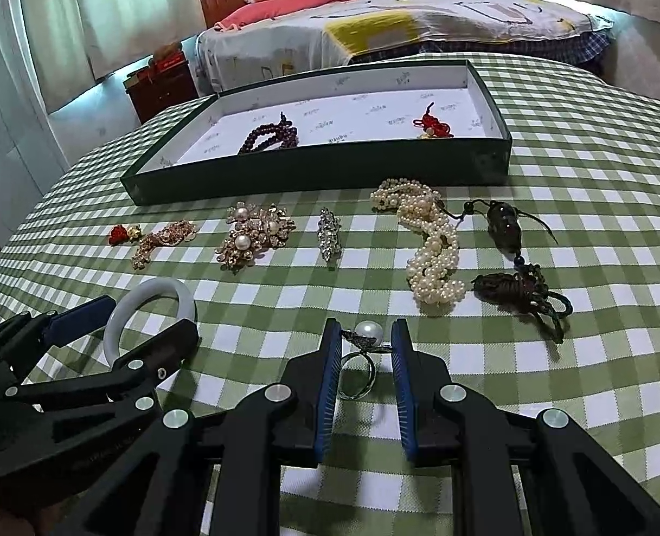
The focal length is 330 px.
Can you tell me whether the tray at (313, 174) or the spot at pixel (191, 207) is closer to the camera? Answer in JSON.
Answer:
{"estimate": "tray at (313, 174)"}
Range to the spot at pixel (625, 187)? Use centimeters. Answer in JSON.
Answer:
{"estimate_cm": 16.8}
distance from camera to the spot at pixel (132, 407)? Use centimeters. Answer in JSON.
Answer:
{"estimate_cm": 9.3}
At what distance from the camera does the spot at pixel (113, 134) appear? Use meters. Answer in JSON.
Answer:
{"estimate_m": 2.062}
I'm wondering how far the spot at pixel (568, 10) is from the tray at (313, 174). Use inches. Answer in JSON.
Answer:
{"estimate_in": 62.4}
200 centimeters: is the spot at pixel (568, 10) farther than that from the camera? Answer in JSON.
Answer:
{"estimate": false}
